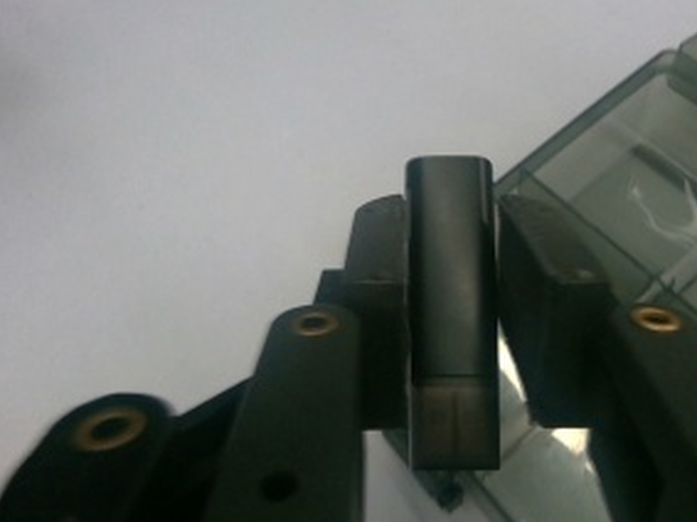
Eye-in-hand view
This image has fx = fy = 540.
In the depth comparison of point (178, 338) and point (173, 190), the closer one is point (178, 338).
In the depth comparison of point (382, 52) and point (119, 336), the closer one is point (119, 336).
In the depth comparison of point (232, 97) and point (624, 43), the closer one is point (624, 43).
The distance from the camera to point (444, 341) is 9.1 cm.
